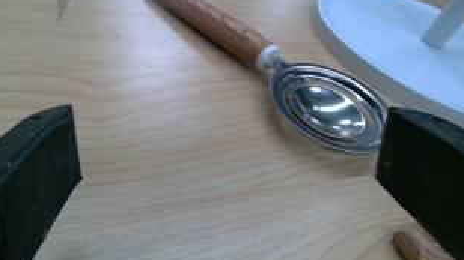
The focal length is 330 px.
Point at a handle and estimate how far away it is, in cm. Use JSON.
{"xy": [241, 41], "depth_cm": 20.5}
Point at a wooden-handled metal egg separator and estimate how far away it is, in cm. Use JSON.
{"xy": [333, 108], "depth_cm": 18.1}
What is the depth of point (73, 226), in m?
0.118
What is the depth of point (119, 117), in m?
0.160
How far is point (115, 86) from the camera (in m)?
0.175
